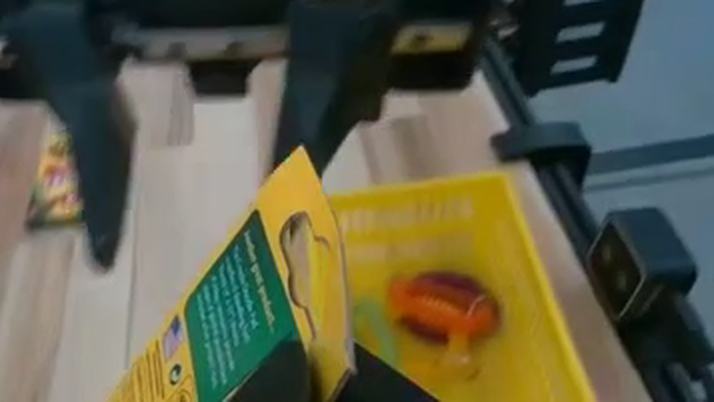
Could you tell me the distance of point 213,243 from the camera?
42.8 cm

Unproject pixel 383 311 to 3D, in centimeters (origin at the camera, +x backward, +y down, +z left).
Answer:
(-36.6, 6.2, -1.3)

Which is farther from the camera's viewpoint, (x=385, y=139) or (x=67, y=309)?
(x=385, y=139)

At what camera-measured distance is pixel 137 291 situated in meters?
0.403

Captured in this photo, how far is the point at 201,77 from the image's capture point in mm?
232

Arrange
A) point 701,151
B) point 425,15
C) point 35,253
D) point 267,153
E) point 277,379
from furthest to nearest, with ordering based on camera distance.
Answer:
point 701,151 > point 267,153 > point 35,253 > point 425,15 > point 277,379

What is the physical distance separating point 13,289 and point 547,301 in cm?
33.5

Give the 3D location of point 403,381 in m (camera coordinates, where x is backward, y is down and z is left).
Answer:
(-0.088, 0.024, -0.006)

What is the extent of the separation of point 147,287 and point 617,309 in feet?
0.902

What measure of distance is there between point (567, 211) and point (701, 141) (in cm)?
145.5

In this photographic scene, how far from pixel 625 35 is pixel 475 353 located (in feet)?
1.764

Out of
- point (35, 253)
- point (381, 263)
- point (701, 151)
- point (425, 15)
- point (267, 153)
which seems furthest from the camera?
point (701, 151)

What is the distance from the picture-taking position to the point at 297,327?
0.103 meters

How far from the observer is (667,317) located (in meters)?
0.334

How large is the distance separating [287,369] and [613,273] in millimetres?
304

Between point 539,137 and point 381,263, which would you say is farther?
point 539,137

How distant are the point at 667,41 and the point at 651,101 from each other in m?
0.290

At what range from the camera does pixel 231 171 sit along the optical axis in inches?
18.85

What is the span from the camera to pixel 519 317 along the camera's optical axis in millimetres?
348

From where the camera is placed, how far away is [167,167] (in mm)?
488

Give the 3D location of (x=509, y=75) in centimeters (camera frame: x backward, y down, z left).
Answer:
(-53.7, -9.7, -11.5)

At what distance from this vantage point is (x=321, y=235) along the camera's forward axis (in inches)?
4.13

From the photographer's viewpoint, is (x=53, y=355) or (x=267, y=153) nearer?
(x=53, y=355)
